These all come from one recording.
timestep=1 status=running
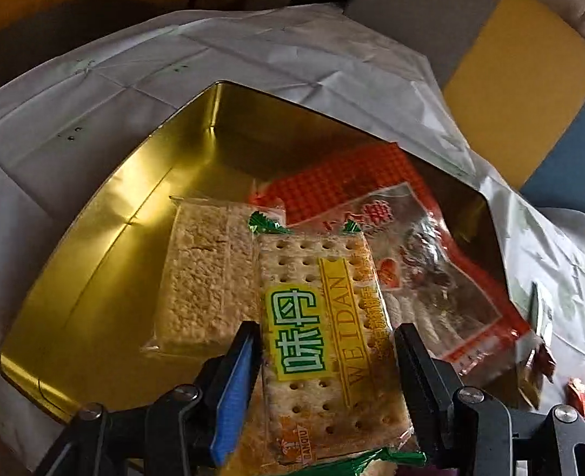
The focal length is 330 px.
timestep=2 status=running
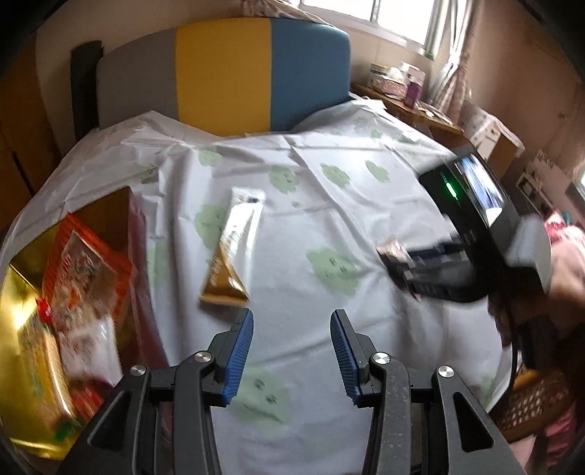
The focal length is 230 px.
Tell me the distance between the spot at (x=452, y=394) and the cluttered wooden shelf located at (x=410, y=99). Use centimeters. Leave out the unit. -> 120.8
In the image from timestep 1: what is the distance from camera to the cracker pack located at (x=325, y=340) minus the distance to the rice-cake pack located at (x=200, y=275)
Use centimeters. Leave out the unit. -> -7.8
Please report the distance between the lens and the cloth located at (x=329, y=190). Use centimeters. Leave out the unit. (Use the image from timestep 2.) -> 32.1
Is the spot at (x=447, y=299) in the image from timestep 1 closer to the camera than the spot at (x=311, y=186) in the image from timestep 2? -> yep
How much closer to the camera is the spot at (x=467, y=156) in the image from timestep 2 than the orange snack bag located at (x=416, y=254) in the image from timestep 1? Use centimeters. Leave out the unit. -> 10.6
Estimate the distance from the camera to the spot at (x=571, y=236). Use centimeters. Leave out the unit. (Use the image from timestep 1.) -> 73.4
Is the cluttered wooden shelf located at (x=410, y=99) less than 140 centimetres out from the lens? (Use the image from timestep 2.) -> yep
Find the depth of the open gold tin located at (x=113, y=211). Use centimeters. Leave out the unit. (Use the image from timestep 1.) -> 19.3
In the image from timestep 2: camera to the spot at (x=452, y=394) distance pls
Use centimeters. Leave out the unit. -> 5.0
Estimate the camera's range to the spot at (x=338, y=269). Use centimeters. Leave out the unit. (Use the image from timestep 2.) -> 23.7
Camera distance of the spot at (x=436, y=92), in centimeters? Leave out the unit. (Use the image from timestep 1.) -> 73.0
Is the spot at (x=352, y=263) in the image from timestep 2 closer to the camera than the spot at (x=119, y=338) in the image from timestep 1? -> nope
